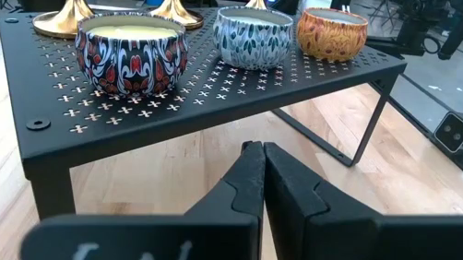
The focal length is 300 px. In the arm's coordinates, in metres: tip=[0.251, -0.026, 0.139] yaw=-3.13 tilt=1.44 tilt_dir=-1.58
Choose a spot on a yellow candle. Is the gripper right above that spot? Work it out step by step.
Yellow candle: pixel (146, 34)
Where the gripper would land: below the image
Offset right in the image ≈ -0.063 m
Offset up in the image ≈ 0.075 m
Image right, in the arm's axes = (cos(yaw), sin(yaw)) = (cos(-3.13), sin(-3.13)) = (-1.000, -0.012)
Image up, in the arm's axes = (-sin(yaw), cos(yaw)) = (0.012, -1.000)
Move = offset right × image right + offset up × image up = -0.063 × (-1.000, -0.012) + 0.075 × (0.012, -1.000) = (0.064, -0.074) m
Goal = tip + move = (0.251, -0.026) + (0.064, -0.074) = (0.315, -0.100) m
Length of the move = √(0.064² + (-0.074)²) = 0.098 m
Lined up (within 0.02 m)? 0.098 ≥ 0.02, so no
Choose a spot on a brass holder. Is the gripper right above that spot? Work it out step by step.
Brass holder: pixel (55, 24)
Where the gripper would land: below the image
Offset right in the image ≈ -0.156 m
Offset up in the image ≈ 0.152 m
Image right, in the arm's axes = (cos(yaw), sin(yaw)) = (cos(-3.13), sin(-3.13)) = (-1.000, -0.012)
Image up, in the arm's axes = (-sin(yaw), cos(yaw)) = (0.012, -1.000)
Move = offset right × image right + offset up × image up = -0.156 × (-1.000, -0.012) + 0.152 × (0.012, -1.000) = (0.158, -0.150) m
Goal = tip + move = (0.251, -0.026) + (0.158, -0.150) = (0.409, -0.176) m
Length of the move = √(0.158² + (-0.150)²) = 0.218 m
Lined up (within 0.02 m)? 0.218 ≥ 0.02, so no
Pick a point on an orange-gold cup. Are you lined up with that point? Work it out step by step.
Orange-gold cup: pixel (330, 29)
Where the gripper would land: below the image
Offset right in the image ≈ 0.065 m
Offset up in the image ≈ 0.160 m
Image right, in the arm's axes = (cos(yaw), sin(yaw)) = (cos(-3.13), sin(-3.13)) = (-1.000, -0.012)
Image up, in the arm's axes = (-sin(yaw), cos(yaw)) = (0.012, -1.000)
Move = offset right × image right + offset up × image up = 0.065 × (-1.000, -0.012) + 0.160 × (0.012, -1.000) = (-0.063, -0.161) m
Goal = tip + move = (0.251, -0.026) + (-0.063, -0.161) = (0.188, -0.187) m
Length of the move = √((-0.063)² + (-0.161)²) = 0.173 m
Lined up (within 0.02 m)? 0.173 ≥ 0.02, so no
